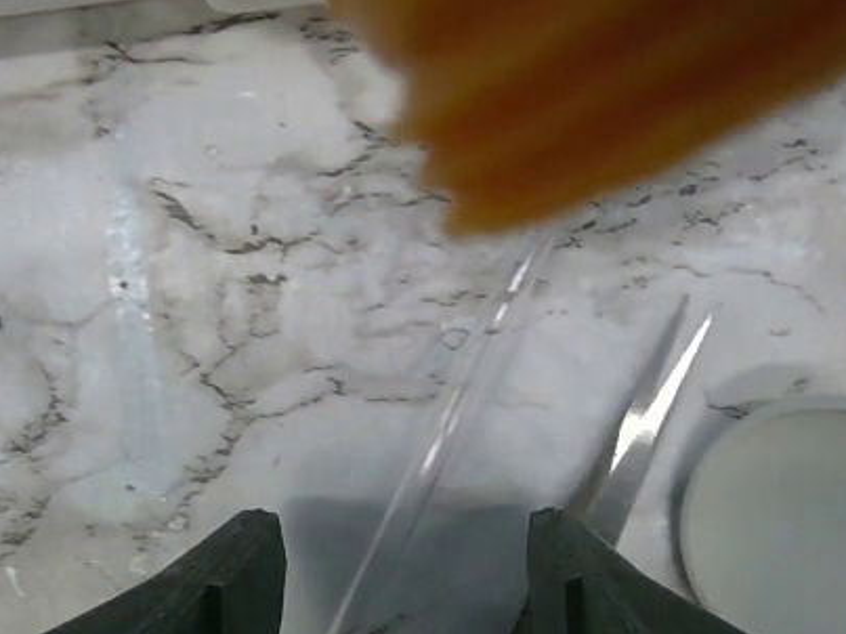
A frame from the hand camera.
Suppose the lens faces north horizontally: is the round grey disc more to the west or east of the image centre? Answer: East
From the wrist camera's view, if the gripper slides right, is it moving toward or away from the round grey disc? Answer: Toward
